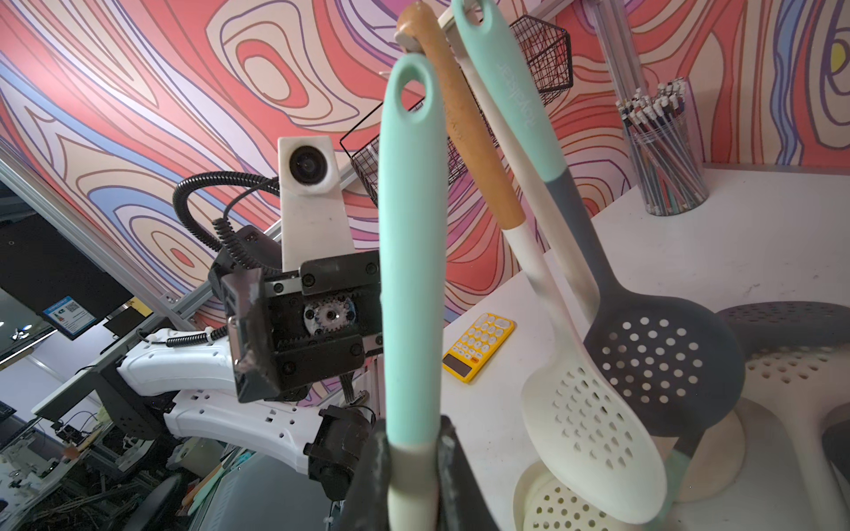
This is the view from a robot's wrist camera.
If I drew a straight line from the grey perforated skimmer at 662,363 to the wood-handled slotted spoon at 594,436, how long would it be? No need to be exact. Best guess: 8 centimeters.
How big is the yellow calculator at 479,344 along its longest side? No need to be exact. About 14 centimeters.
